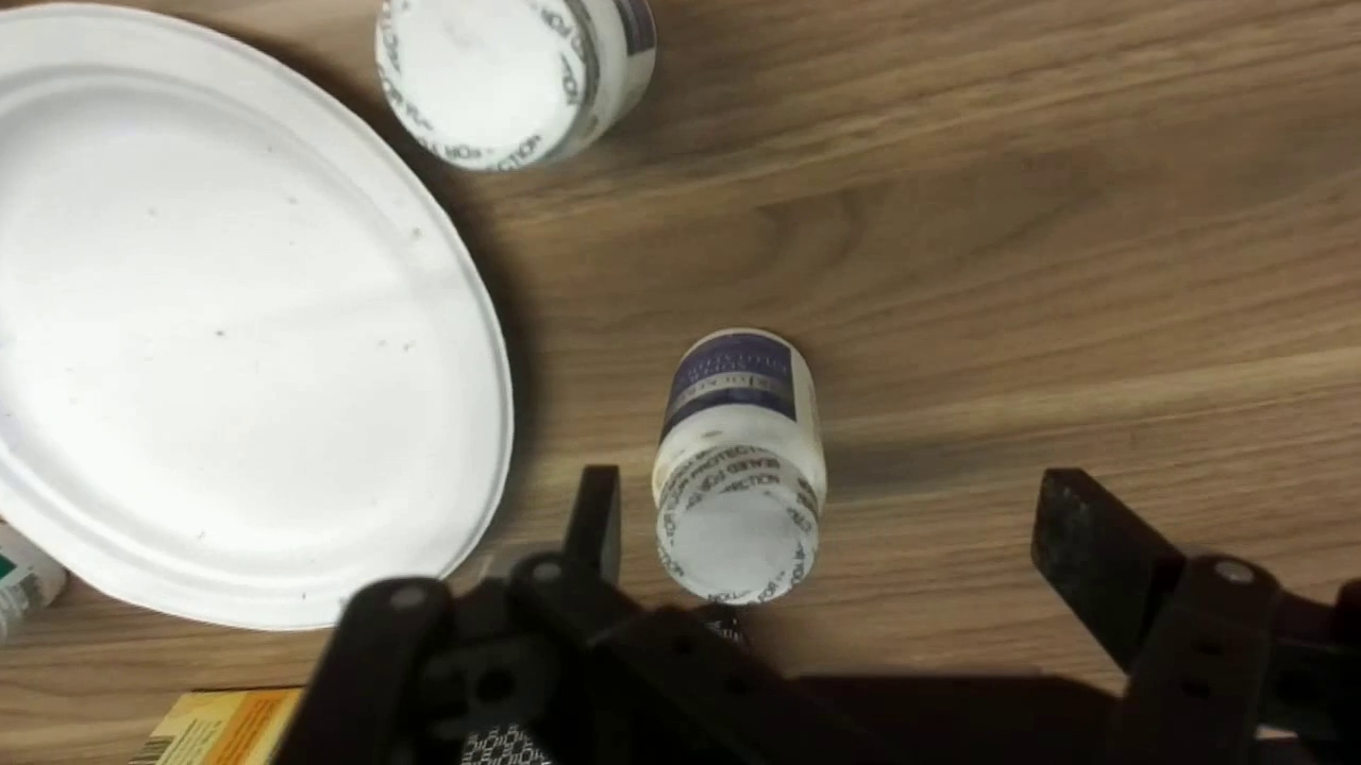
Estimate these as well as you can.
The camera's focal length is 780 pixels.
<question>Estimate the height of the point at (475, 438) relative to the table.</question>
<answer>16mm</answer>
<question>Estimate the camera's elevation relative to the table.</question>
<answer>236mm</answer>
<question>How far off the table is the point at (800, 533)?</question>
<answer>85mm</answer>
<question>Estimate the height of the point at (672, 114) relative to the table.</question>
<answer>0mm</answer>
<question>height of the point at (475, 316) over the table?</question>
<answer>20mm</answer>
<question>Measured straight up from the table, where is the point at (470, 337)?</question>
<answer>18mm</answer>
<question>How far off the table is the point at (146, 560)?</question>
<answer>21mm</answer>
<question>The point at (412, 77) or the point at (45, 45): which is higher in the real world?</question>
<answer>The point at (412, 77)</answer>
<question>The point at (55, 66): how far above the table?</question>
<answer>20mm</answer>
